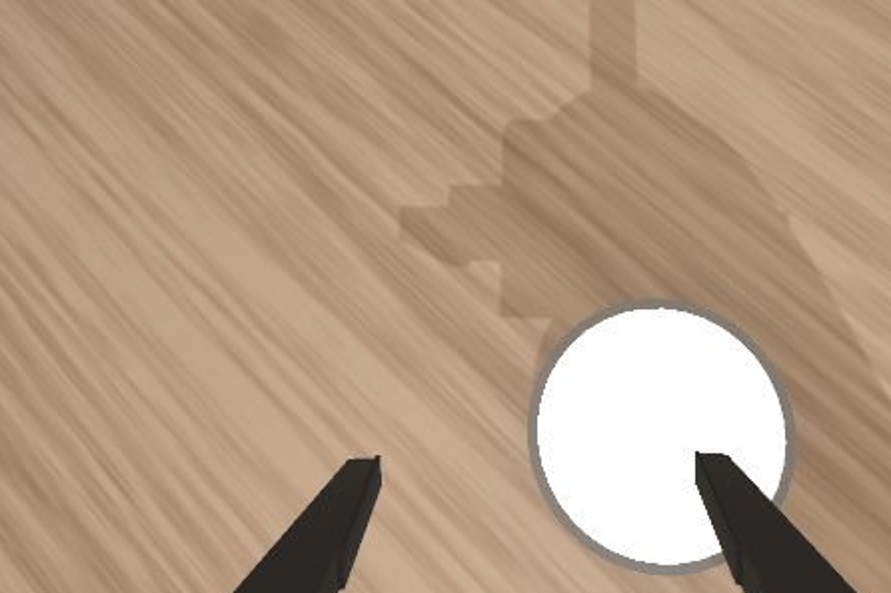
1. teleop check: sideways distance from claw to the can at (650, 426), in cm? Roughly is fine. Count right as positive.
4
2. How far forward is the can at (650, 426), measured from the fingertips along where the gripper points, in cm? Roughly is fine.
8
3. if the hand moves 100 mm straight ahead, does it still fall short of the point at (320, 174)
Yes.
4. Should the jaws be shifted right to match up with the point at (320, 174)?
No.
